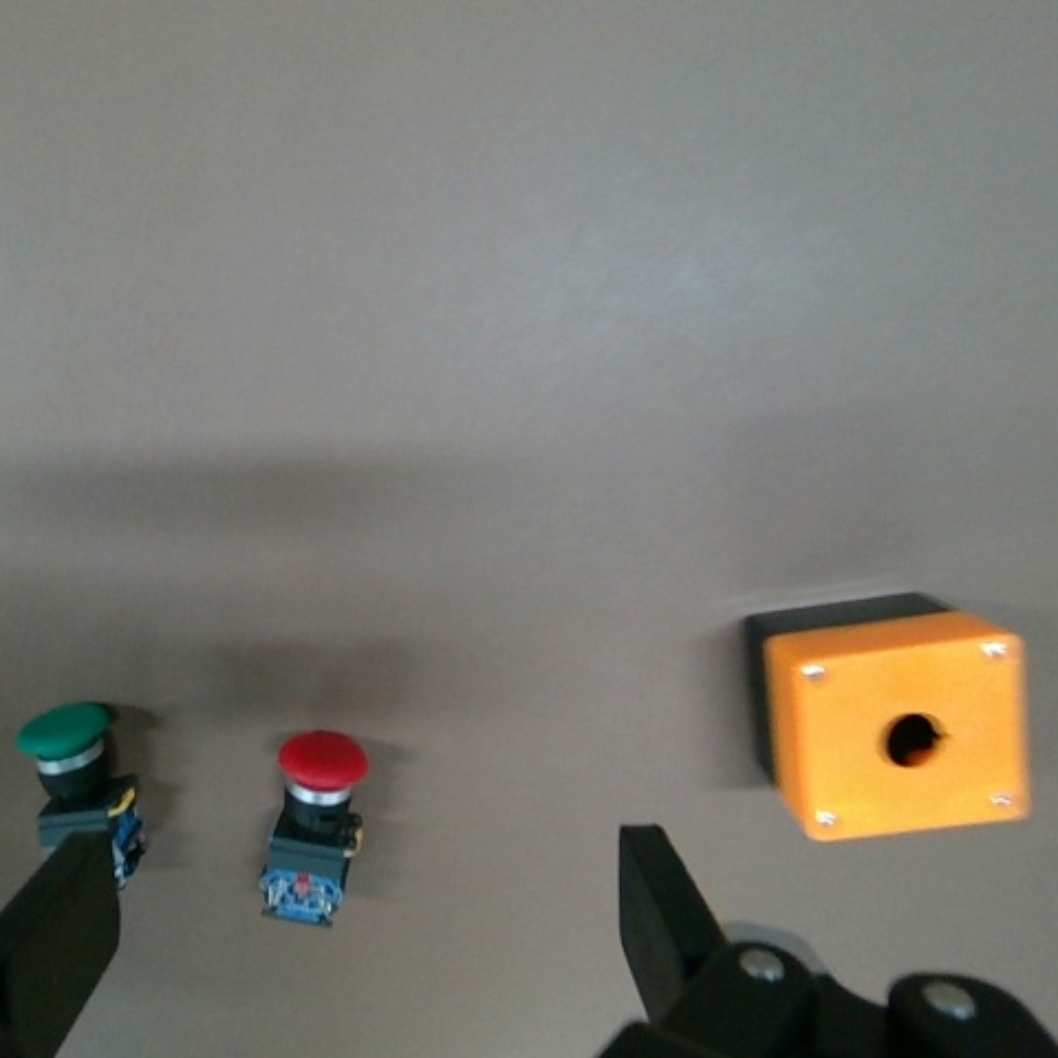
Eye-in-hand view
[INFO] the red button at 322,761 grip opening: 0.036 m
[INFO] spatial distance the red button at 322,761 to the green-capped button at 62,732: 0.111 m
